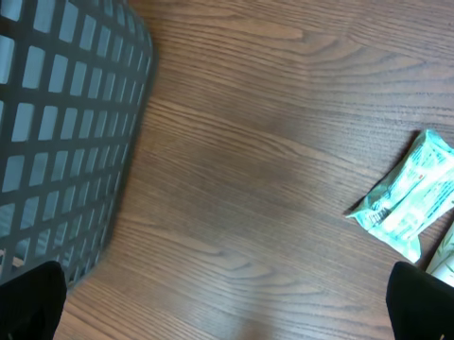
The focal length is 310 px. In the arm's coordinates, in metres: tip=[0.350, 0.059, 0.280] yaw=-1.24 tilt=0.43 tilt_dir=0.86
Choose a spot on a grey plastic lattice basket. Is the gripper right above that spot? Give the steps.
Grey plastic lattice basket: at (37, 81)
Going straight down, the gripper lands at: (273, 179)
Error right in the picture ≈ -0.141 m
Error up in the picture ≈ 0.081 m
Picture right, in the arm's axes = (cos(yaw), sin(yaw)) = (cos(-1.24), sin(-1.24)) = (0.325, -0.946)
Picture up, in the arm's axes = (-sin(yaw), cos(yaw)) = (0.946, 0.325)
Move = error right * picture right + error up * picture up = -0.141 * (0.325, -0.946) + 0.081 * (0.946, 0.325) = (0.031, 0.160) m
New position = tip + move = (0.350, 0.059) + (0.031, 0.160) = (0.381, 0.219) m
Length of the move = sqrt(0.031^2 + 0.160^2) = 0.163 m
Lined up (within 0.02 m)? 0.163 >= 0.02, so no
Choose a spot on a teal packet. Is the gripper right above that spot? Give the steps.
Teal packet: at (434, 178)
Going straight down, the gripper lands at: (273, 179)
Error right in the picture ≈ 0.162 m
Error up in the picture ≈ 0.010 m
Picture right, in the arm's axes = (cos(yaw), sin(yaw)) = (cos(-1.24), sin(-1.24)) = (0.325, -0.946)
Picture up, in the arm's axes = (-sin(yaw), cos(yaw)) = (0.946, 0.325)
Move = error right * picture right + error up * picture up = 0.162 * (0.325, -0.946) + 0.010 * (0.946, 0.325) = (0.062, -0.150) m
New position = tip + move = (0.350, 0.059) + (0.062, -0.150) = (0.412, -0.091) m
Length of the move = sqrt(0.062^2 + (-0.150)^2) = 0.162 m
Lined up (within 0.02 m)? 0.162 >= 0.02, so no
